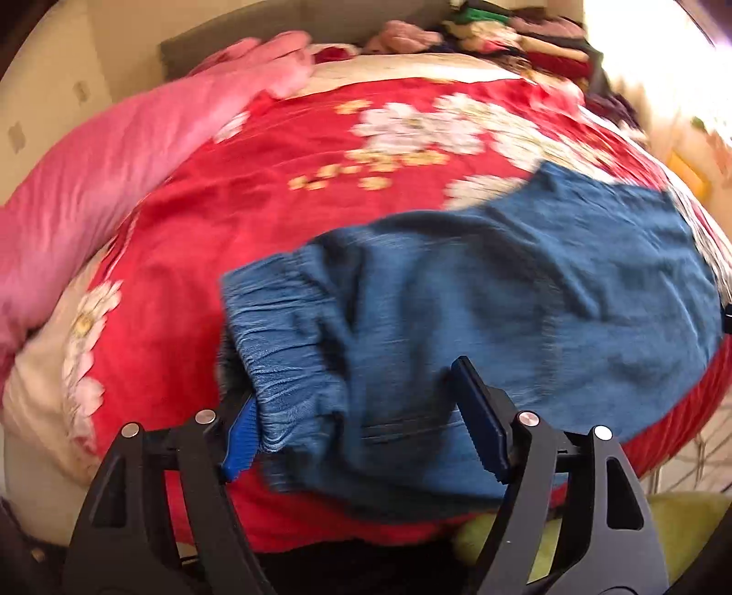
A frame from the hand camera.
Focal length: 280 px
camera proximity the gathered waistband at [275, 321] vs the point at [438, 164]: The gathered waistband at [275, 321]
the point at [502, 418] vs the point at [353, 208] farther: The point at [353, 208]
the point at [127, 225] depth (from camera): 0.258 metres
the point at [438, 164] → the gathered waistband at [275, 321] length: 0.219 metres
range to the point at [169, 383]: 0.144 metres
the point at [502, 418] to the point at [414, 308] straight line: 0.071 metres
